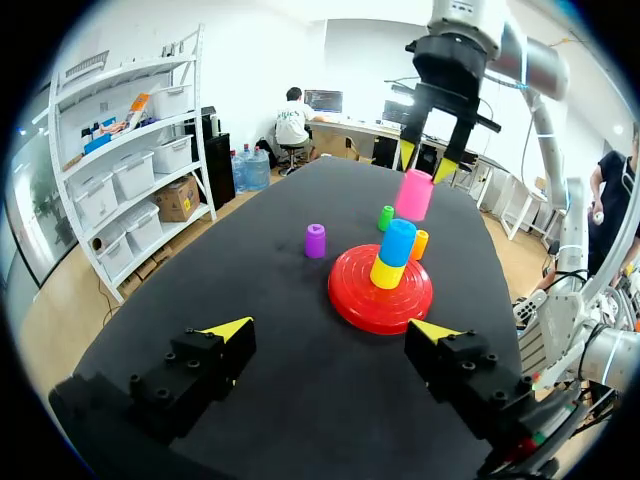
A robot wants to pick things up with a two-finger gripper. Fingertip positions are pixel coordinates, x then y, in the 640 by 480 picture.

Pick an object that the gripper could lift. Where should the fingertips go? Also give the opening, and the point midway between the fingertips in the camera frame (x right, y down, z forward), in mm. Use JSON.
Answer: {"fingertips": [[292, 244], [337, 242]], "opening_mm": 81, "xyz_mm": [-27, -2, 374]}

